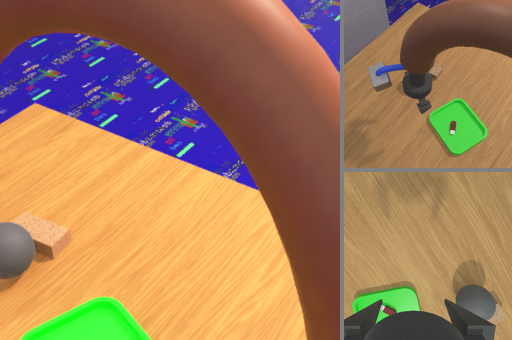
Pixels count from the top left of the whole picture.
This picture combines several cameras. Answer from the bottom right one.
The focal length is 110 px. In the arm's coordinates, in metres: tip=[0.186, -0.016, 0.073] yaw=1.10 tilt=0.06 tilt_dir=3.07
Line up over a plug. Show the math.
Plug: pixel (388, 310)
Spot straight below the gripper: (414, 274)
Offset right in the image ≈ -0.063 m
Offset up in the image ≈ -0.086 m
Image right, in the arm's axes = (cos(yaw), sin(yaw)) = (cos(1.10), sin(1.10)) = (0.454, 0.891)
Image up, in the arm's axes = (-sin(yaw), cos(yaw)) = (-0.891, 0.454)
Move = offset right * image right + offset up * image up = -0.063 * (0.454, 0.891) + (-0.086) * (-0.891, 0.454) = (0.048, -0.095) m
Target = tip + move = (0.186, -0.016) + (0.048, -0.095) = (0.234, -0.111) m
Length of the move = sqrt(0.048^2 + (-0.095)^2) = 0.106 m
Lined up before the move (within 0.02 m)? 0.106 >= 0.02, so no
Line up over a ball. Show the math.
Ball: pixel (477, 301)
Spot straight below the gripper: (414, 274)
Offset right in the image ≈ 0.114 m
Offset up in the image ≈ -0.030 m
Image right, in the arm's axes = (cos(yaw), sin(yaw)) = (cos(1.10), sin(1.10)) = (0.454, 0.891)
Image up, in the arm's axes = (-sin(yaw), cos(yaw)) = (-0.891, 0.454)
Move = offset right * image right + offset up * image up = 0.114 * (0.454, 0.891) + (-0.030) * (-0.891, 0.454) = (0.078, 0.088) m
Target = tip + move = (0.186, -0.016) + (0.078, 0.088) = (0.264, 0.072) m
Length of the move = sqrt(0.078^2 + 0.088^2) = 0.118 m
Lined up before the move (within 0.02 m)? 0.118 >= 0.02, so no
